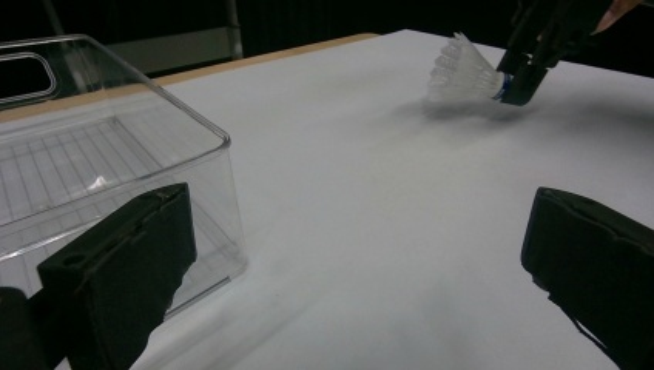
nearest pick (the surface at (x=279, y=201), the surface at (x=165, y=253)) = the surface at (x=165, y=253)
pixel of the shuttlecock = (x=465, y=73)
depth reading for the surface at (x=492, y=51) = 545 mm
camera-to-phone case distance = not visible
